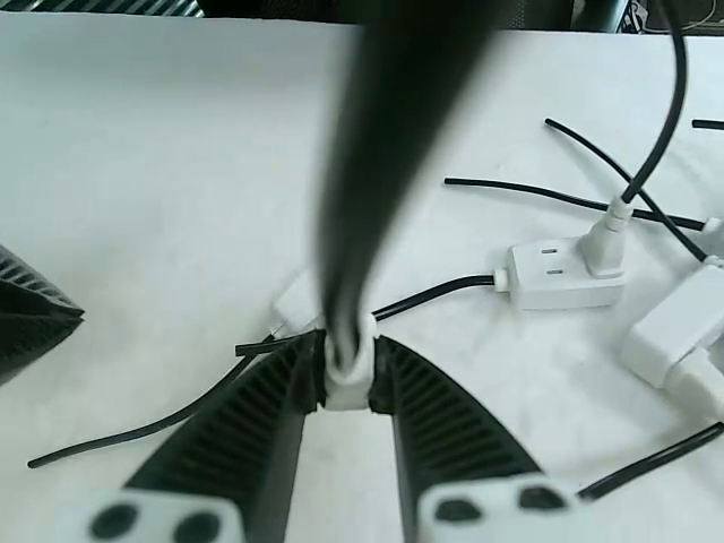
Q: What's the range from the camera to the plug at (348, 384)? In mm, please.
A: about 125 mm
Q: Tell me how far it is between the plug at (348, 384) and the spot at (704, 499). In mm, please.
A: about 158 mm
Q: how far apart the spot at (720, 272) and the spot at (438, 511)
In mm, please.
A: about 196 mm
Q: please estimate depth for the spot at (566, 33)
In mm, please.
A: about 358 mm
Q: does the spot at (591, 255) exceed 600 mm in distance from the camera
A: no
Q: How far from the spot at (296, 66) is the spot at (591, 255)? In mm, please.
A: about 271 mm
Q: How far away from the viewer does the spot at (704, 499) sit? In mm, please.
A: about 190 mm
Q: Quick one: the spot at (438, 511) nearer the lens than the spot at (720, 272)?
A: yes
